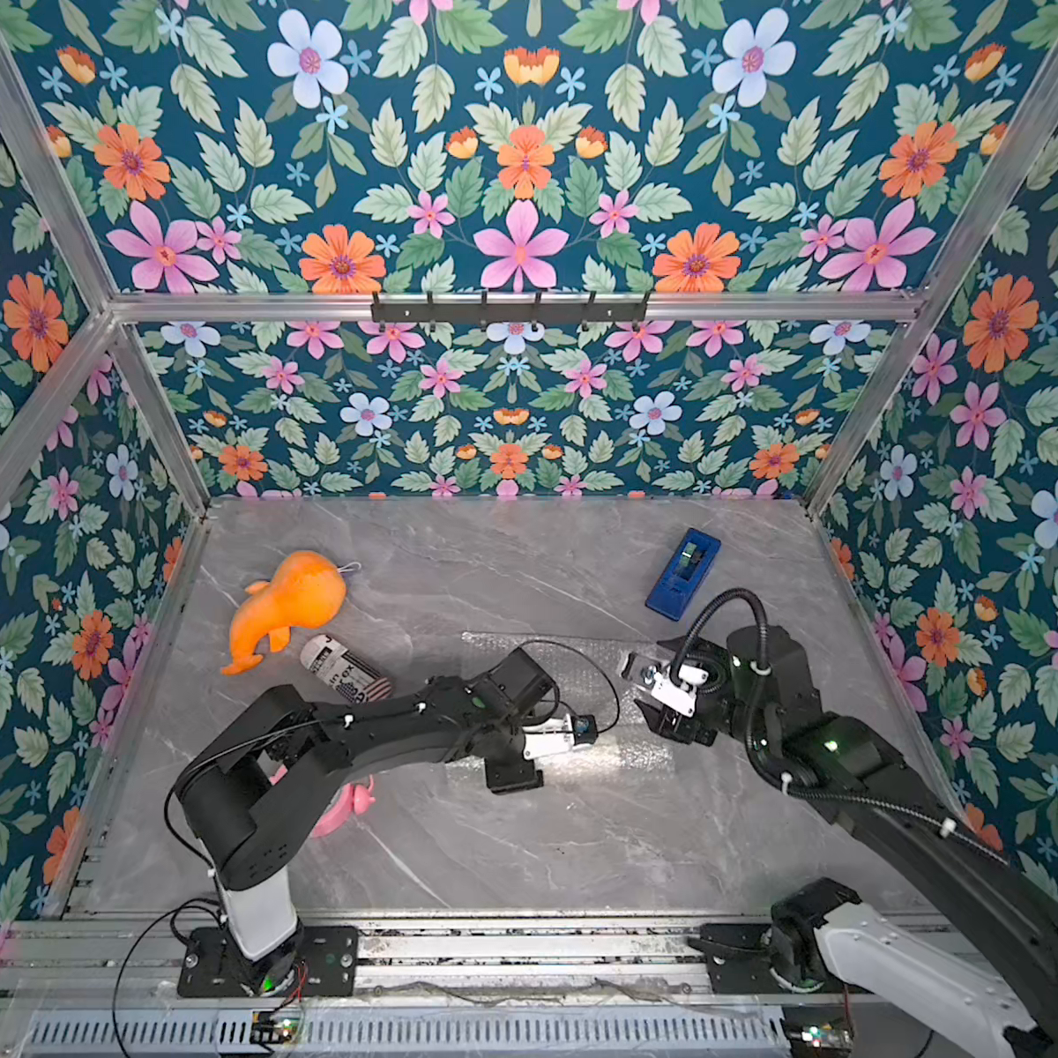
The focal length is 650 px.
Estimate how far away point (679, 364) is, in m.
1.046
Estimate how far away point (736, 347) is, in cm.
102.3
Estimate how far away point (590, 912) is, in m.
0.805
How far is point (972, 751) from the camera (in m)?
0.899
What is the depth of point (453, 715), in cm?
63.0
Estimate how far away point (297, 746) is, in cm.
51.6
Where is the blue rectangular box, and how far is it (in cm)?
(680, 583), 104.1 cm
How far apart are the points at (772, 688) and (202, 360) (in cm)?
94.0
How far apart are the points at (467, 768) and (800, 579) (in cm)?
67.0
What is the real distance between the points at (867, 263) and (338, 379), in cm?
80.6
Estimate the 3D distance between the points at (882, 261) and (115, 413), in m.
1.159
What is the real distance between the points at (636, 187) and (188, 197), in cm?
58.2
